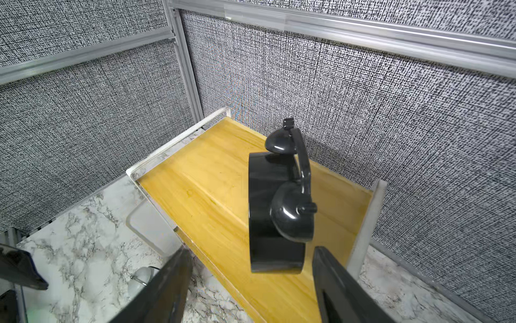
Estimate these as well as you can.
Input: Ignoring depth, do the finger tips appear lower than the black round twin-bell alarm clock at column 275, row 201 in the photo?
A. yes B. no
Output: A.
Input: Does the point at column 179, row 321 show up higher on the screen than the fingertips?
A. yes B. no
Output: B.
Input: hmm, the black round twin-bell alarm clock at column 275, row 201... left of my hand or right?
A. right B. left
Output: A.
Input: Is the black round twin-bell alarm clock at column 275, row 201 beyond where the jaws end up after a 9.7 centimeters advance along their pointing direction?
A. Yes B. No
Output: B.
